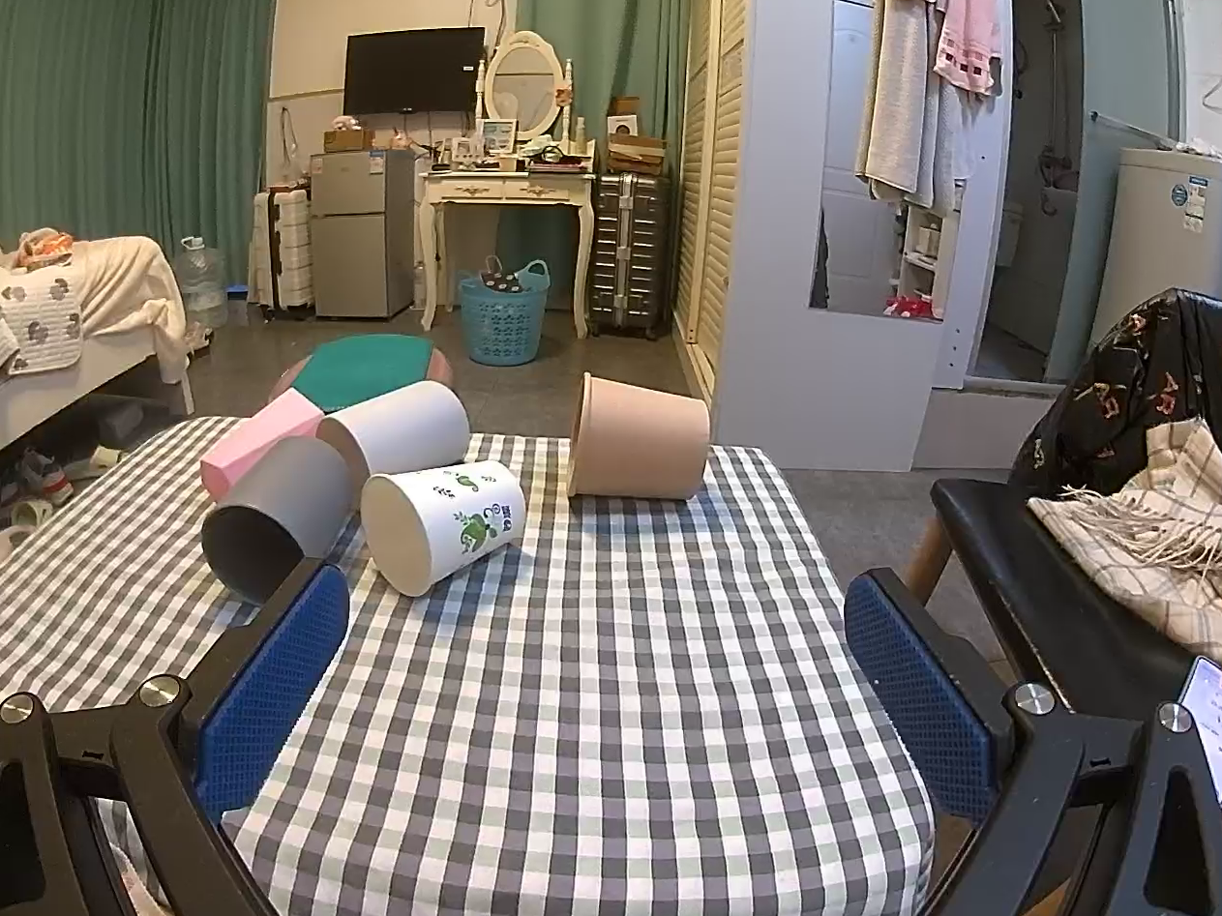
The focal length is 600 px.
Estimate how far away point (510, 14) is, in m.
2.475
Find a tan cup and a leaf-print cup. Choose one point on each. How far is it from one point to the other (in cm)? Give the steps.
Tan cup: pixel (640, 444), depth ≈ 38.7 cm
Leaf-print cup: pixel (431, 522), depth ≈ 29.2 cm
Offset in the image plane ≈ 11.7 cm
Depth offset = 38.7 - 29.2 = 9.5 cm
Distance = sqrt(offset in the image plane^2 + depth offset^2) = sqrt(11.7^2 + 9.5^2) = 15.1 cm
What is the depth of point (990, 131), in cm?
120.3
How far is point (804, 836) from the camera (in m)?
0.181
